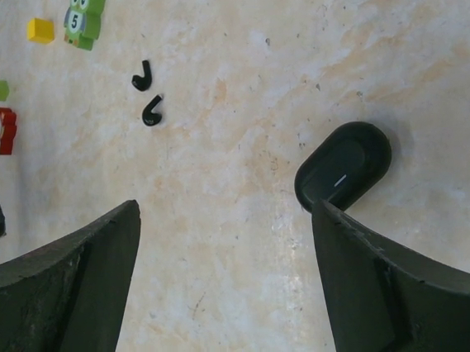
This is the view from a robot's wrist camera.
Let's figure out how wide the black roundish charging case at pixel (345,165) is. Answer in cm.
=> ~4 cm
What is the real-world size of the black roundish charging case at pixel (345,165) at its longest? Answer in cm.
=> ~7 cm
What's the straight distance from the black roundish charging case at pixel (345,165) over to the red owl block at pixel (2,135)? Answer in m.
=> ~0.56 m
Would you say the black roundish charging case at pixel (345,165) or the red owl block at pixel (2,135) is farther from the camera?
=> the red owl block
